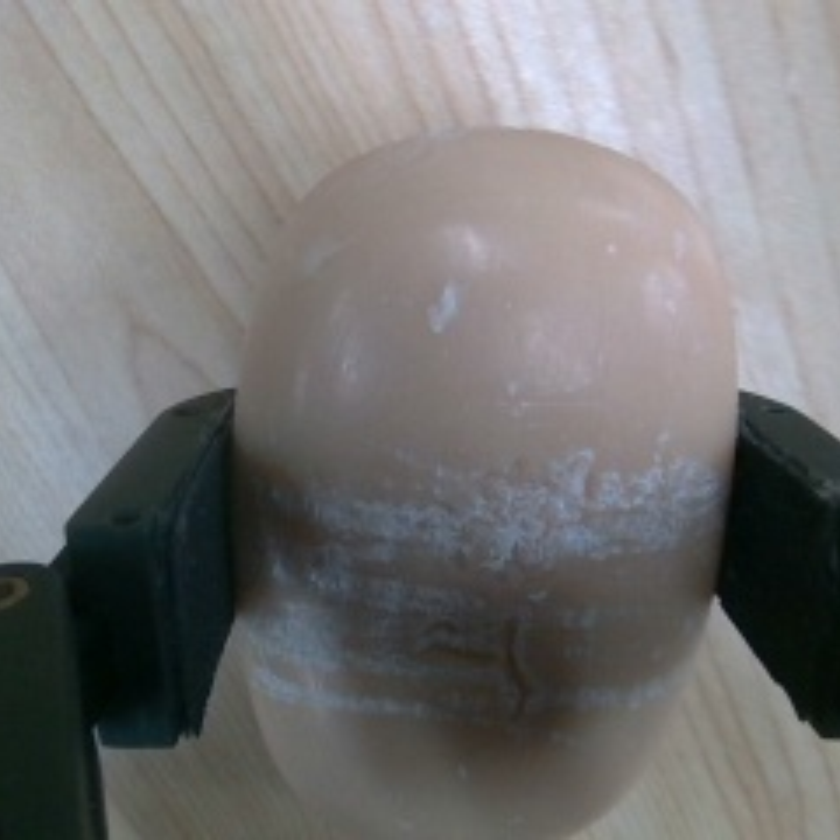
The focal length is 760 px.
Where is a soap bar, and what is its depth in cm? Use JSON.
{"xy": [484, 404], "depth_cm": 6.8}
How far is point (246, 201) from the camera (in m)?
0.10
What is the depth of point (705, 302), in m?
0.07
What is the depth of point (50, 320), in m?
0.10
